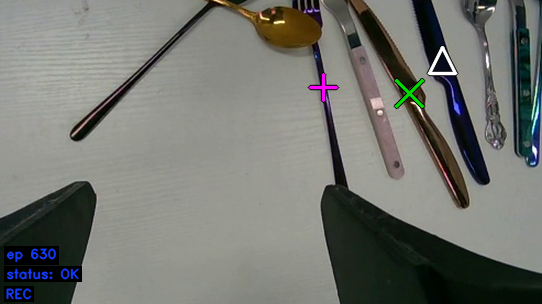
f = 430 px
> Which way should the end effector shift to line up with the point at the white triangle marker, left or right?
right
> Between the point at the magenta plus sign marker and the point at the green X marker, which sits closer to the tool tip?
point at the magenta plus sign marker
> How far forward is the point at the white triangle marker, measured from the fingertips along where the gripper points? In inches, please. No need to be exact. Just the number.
8
